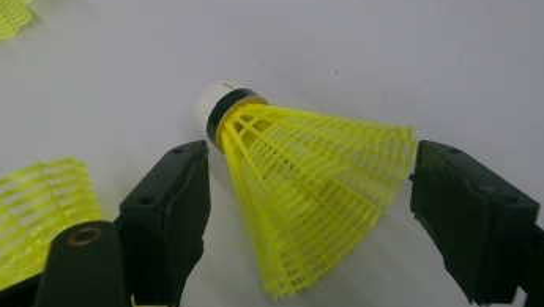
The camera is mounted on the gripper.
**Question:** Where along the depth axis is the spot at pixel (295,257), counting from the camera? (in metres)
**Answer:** Around 0.129 metres.

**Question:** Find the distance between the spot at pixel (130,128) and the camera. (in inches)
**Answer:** Around 6.0 inches.

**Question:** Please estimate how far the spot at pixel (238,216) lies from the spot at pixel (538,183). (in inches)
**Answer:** Around 4.9 inches.

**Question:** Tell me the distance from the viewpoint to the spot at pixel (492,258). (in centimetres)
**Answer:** Around 6.7 centimetres.

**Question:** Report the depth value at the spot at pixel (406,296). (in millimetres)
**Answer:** Around 123 millimetres.

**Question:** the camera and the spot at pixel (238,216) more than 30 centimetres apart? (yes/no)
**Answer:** No.

